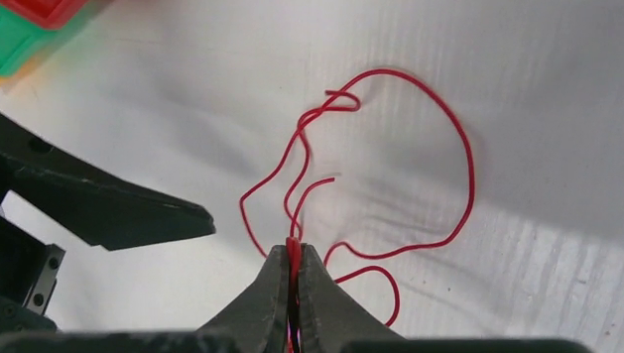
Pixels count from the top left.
Prompt: Need depth of the point at (104, 113) from the camera.
A. 0.924m
B. 0.544m
C. 0.189m
D. 0.320m
Response: D

Prompt: Need depth of the point at (601, 175) from the camera.
A. 0.260m
B. 0.132m
C. 0.510m
Response: B

Prompt: Need depth of the point at (364, 234) from the camera.
A. 0.375m
B. 0.103m
C. 0.197m
Response: C

Prompt: Need depth of the point at (252, 309) from the camera.
A. 0.060m
B. 0.085m
C. 0.043m
D. 0.030m
Response: B

Prompt: Need depth of the point at (436, 0) from the camera.
A. 0.148m
B. 0.499m
C. 0.272m
Response: A

Prompt: Need depth of the point at (417, 36) from the camera.
A. 0.110m
B. 0.156m
Response: B

Prompt: How far does the point at (601, 175) sit from the point at (364, 234)?
A. 0.095m
B. 0.064m
Response: A

